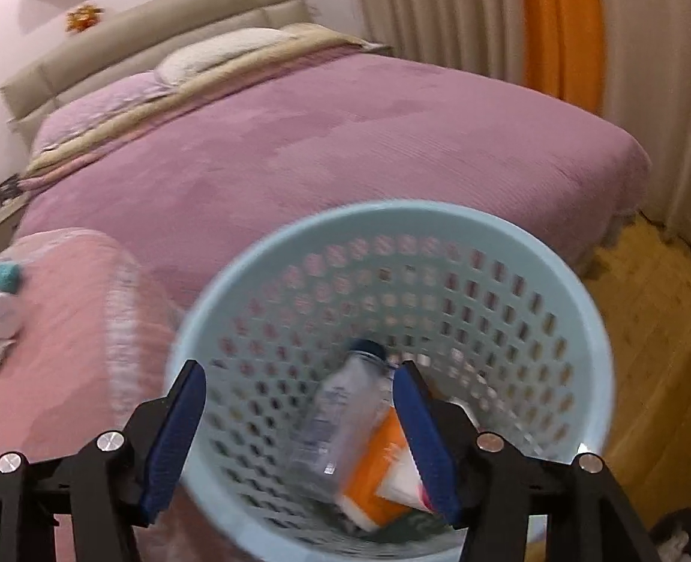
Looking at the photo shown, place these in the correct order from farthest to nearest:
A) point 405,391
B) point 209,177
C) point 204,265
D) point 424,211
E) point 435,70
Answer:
point 435,70, point 209,177, point 204,265, point 424,211, point 405,391

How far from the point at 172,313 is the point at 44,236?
236mm

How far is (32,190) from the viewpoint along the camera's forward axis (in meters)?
1.107

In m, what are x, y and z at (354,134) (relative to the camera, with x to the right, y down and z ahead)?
(0.026, -0.339, 0.812)

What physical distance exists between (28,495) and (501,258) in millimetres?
287

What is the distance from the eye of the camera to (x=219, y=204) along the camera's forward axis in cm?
68.1

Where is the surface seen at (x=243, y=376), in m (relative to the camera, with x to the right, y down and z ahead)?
(-0.076, 0.073, 0.265)

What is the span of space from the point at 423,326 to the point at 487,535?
1.025 feet

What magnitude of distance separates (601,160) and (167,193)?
1.013m

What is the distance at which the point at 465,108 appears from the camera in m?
0.849

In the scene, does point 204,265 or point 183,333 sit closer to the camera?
point 183,333

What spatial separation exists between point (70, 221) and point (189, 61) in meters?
1.009

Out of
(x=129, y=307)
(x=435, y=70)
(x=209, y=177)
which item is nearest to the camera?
(x=129, y=307)

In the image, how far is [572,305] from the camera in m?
0.196

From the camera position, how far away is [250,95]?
1.289 metres

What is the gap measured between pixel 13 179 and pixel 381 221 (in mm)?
2459

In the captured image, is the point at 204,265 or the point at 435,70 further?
the point at 435,70

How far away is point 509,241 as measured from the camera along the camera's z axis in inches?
9.73

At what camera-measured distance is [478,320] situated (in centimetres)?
30.9

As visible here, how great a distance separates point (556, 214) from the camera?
23.24 inches

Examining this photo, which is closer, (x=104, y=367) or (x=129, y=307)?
(x=104, y=367)

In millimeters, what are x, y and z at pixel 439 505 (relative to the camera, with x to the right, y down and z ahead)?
(22, 48, 68)

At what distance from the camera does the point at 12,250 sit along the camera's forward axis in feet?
1.120
